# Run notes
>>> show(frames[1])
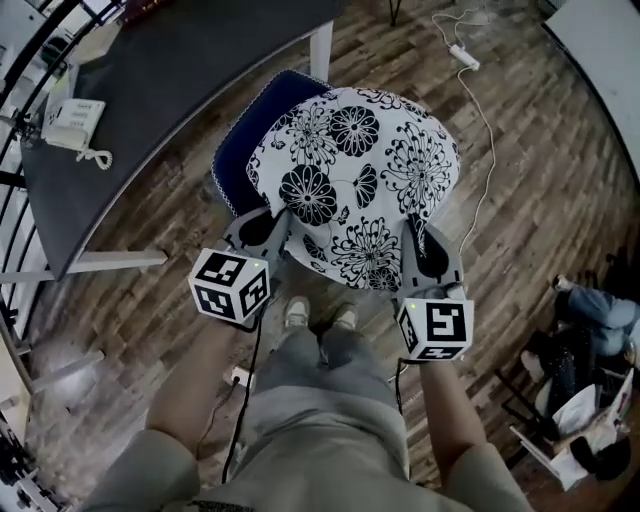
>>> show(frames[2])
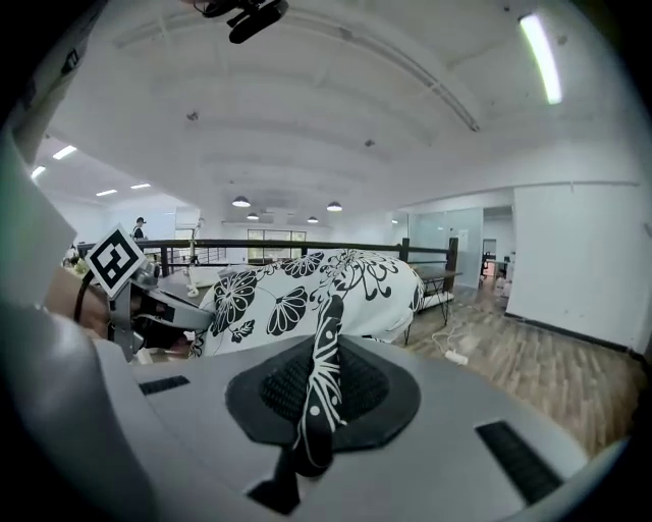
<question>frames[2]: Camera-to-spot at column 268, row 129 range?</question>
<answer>approx. 9.3 feet</answer>
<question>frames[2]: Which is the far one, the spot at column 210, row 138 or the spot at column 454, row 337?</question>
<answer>the spot at column 210, row 138</answer>
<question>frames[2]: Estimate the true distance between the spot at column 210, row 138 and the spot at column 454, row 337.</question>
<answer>approx. 20.1 feet</answer>
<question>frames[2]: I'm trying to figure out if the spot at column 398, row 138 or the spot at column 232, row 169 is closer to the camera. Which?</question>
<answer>the spot at column 398, row 138</answer>
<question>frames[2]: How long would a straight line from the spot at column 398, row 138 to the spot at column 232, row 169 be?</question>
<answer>approx. 16.7 feet</answer>
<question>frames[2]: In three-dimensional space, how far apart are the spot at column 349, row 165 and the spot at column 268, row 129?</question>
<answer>approx. 8.9 feet</answer>
